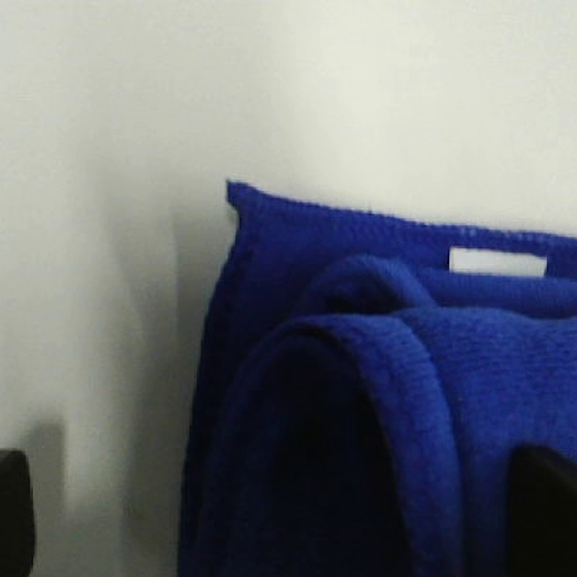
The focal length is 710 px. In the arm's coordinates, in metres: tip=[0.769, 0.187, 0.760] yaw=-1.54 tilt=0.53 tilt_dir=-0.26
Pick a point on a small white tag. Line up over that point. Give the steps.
Small white tag: pixel (497, 260)
Going straight down, the gripper lands at: (250, 489)
Error right in the image ≈ 0.065 m
Error up in the image ≈ 0.053 m
Image right, in the arm's axes = (cos(yaw), sin(yaw)) = (cos(-1.54), sin(-1.54)) = (0.031, -1.000)
Image up, in the arm's axes = (-sin(yaw), cos(yaw)) = (1.000, 0.031)
Move = error right × image right + error up × image up = 0.065 × (0.031, -1.000) + 0.053 × (1.000, 0.031) = (0.055, -0.063) m
New position = tip + move = (0.769, 0.187) + (0.055, -0.063) = (0.824, 0.124) m
Distance to move = √(0.055² + (-0.063)²) = 0.084 m
Lined up already (within 0.02 m)? 0.084 ≥ 0.02, so no
